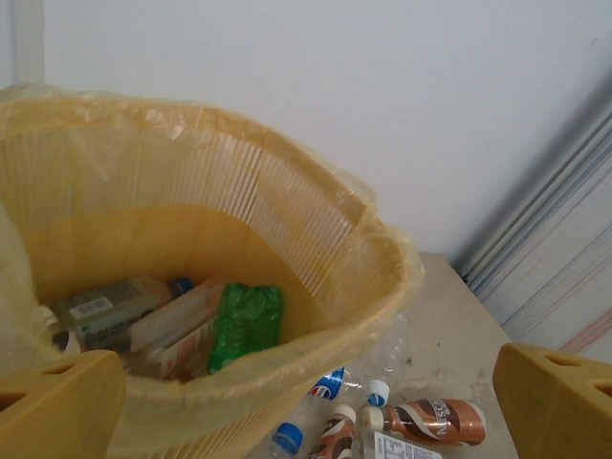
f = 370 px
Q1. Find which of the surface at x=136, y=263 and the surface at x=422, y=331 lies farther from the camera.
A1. the surface at x=422, y=331

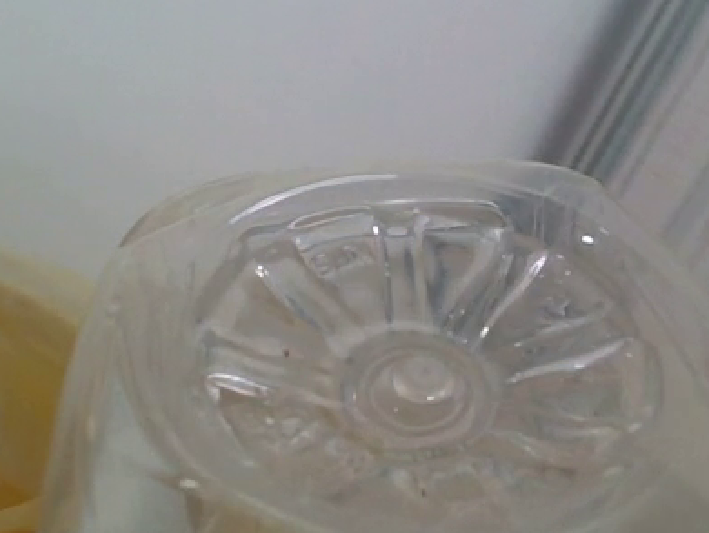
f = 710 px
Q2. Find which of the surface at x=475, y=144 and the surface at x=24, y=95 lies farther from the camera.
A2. the surface at x=475, y=144

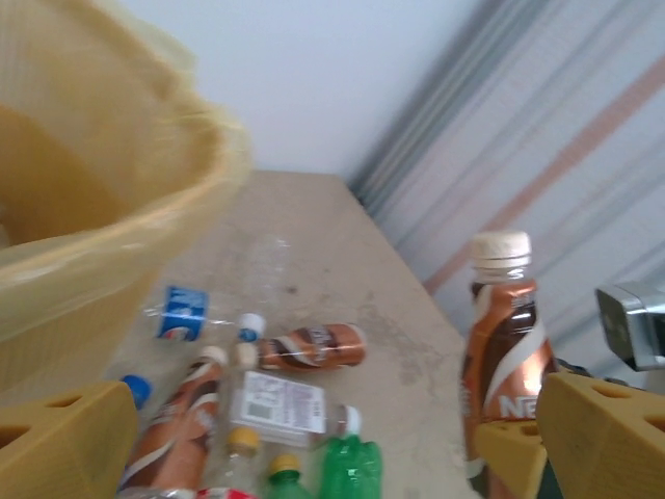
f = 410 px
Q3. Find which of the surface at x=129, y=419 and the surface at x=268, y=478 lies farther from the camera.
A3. the surface at x=268, y=478

